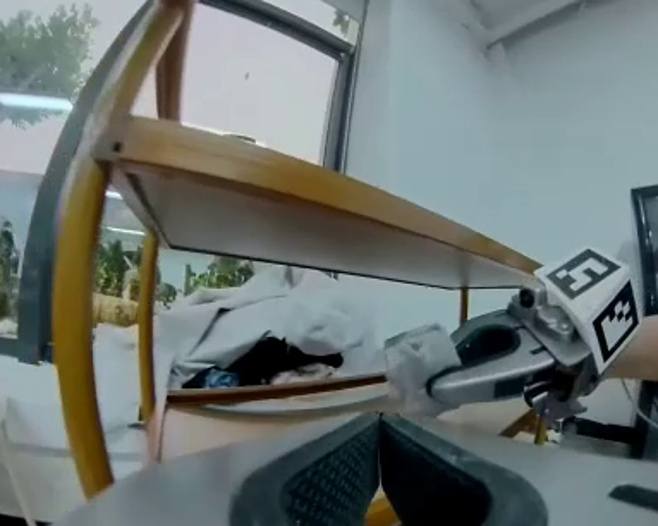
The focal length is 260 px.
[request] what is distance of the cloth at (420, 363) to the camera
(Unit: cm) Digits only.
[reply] 18
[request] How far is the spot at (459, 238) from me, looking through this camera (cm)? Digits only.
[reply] 19
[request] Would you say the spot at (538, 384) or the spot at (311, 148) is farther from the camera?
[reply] spot at (311, 148)
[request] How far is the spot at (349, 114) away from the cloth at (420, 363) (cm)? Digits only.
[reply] 110
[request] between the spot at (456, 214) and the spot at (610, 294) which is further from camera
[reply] spot at (456, 214)
